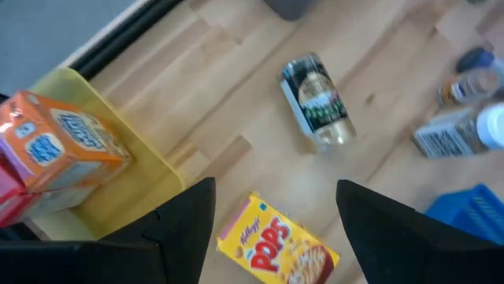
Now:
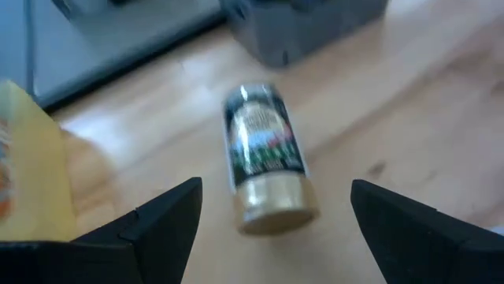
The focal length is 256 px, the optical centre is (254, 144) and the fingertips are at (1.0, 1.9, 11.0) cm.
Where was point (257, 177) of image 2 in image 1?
[328, 124]
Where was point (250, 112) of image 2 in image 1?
[312, 80]
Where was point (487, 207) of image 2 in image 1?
[421, 111]
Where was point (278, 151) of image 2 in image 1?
[336, 105]
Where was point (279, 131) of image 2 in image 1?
[332, 91]
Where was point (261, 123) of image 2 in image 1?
[321, 87]
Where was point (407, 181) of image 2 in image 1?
[386, 104]
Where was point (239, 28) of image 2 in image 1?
out of view
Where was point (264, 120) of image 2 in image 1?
[323, 85]
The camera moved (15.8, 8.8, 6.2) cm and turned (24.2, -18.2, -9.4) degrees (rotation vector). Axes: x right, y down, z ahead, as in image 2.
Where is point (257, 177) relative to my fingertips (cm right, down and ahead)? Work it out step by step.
Same point in image 1: (328, 124)
Lens distortion: small
Without the rotation = (328, 124) rotated by (-24.2, 18.2, 9.4) degrees = (433, 267)
Shift in x = 433 - 257 = 176 px
Pixels from centre = 433 - 254 = 179 px
Depth = (focal length * move right - pixels from centre * move ahead) / shift = (256 * 15.8 - 179 * 6.2) / 176 = (4044.8 - 1109.8) / 176 = 2935 / 176 = 16.7 cm
Right of the camera = (x - centre x) * depth / focal length = (257 - 254) * 16.7 / 256 = 0.2 cm
Down from the camera = (y - centre y) * depth / focal length = (177 - 144) * 16.7 / 256 = 2.2 cm
From the fingertips = (right, down, depth) - fingertips = (0.2, 2.2, 16.7) - (1.0, 1.9, 11.0) = (-0.8, 0.3, 5.7) cm
Between the fingers? no
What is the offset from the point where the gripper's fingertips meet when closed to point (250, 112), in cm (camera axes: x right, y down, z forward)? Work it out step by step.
Same point in image 1: (312, 80)
Lens distortion: small
Without the rotation = (312, 80) rotated by (-24.2, 18.2, 9.4) degrees = (410, 208)
Shift in x = 410 - 250 = 160 px
Pixels from centre = 410 - 254 = 156 px
Depth = (focal length * move right - pixels from centre * move ahead) / shift = (256 * 15.8 - 156 * 6.2) / 160 = (4044.8 - 967.2) / 160 = 3077.6 / 160 = 19.2 cm
Right of the camera = (x - centre x) * depth / focal length = (250 - 254) * 19.2 / 256 = -0.3 cm
Down from the camera = (y - centre y) * depth / focal length = (112 - 144) * 19.2 / 256 = -2.4 cm
From the fingertips = (right, down, depth) - fingertips = (-0.3, -2.4, 19.2) - (1.0, 1.9, 11.0) = (-1.3, -4.3, 8.2) cm
Between the fingers? no
